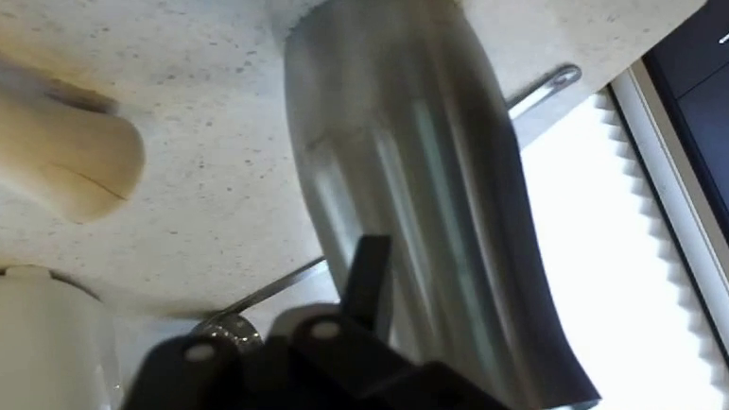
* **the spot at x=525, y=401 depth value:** 20.9 centimeters
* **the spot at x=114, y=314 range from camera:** 50.2 centimeters
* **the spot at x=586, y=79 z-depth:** 34.9 centimeters
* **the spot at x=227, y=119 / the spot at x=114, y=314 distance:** 24.3 centimeters
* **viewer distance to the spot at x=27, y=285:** 40.5 centimeters
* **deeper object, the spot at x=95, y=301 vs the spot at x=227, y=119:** the spot at x=95, y=301
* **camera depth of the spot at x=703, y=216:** 132.0 centimeters
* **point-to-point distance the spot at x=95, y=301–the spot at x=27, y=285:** 5.6 centimeters
